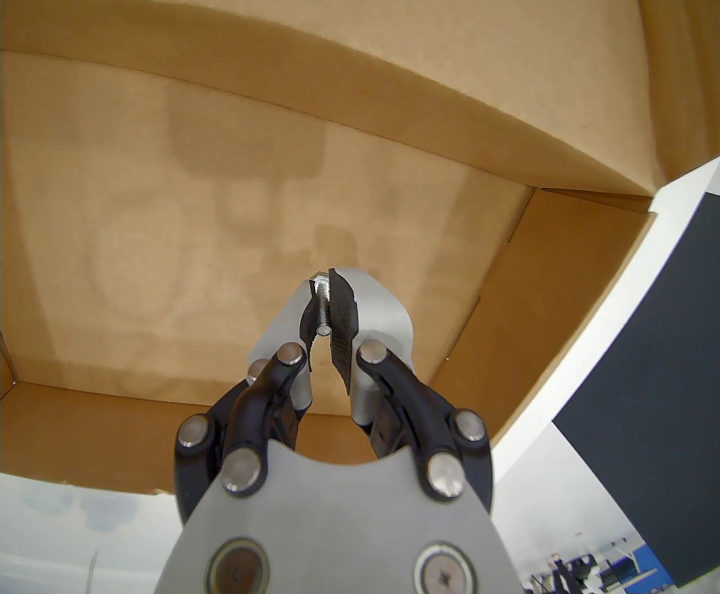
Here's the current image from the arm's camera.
the small silver threaded bolt at 321,309 depth: 13 cm
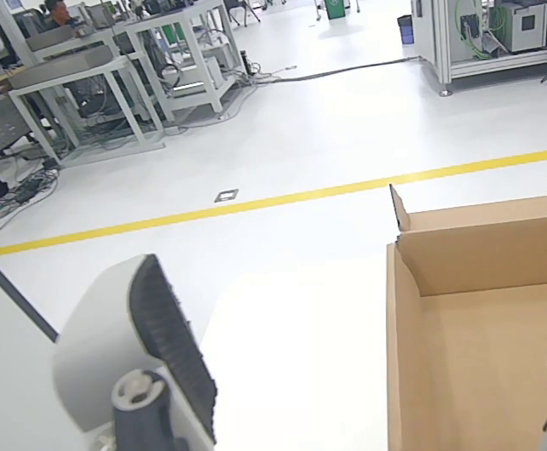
the spot at 95,272 depth: 220 cm
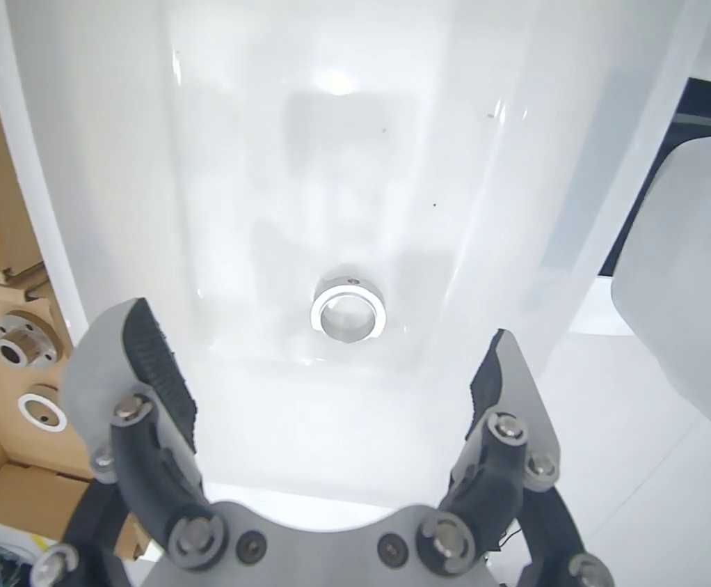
the white table at 318,118 depth: 18 cm
